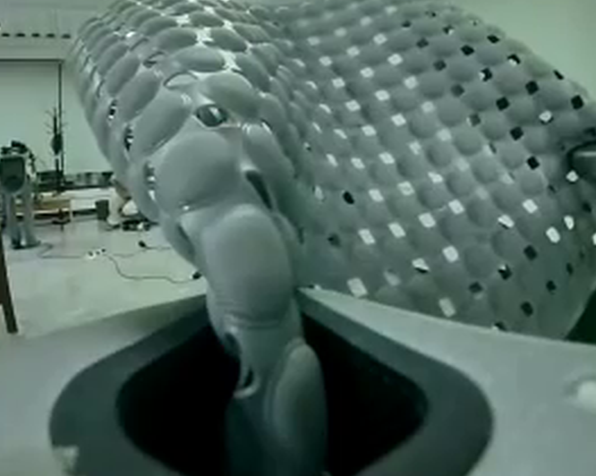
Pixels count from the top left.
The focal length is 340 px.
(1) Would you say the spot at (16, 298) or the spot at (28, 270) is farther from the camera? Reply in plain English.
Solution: The spot at (28, 270), it's more distant.
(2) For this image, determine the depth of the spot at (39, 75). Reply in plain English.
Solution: Approximately 3.4 m.
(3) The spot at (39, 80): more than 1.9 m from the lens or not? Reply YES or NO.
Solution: YES
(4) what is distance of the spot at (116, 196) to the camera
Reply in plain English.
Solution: Looks like 4.2 m.
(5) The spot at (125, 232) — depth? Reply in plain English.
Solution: Approximately 4.1 m.
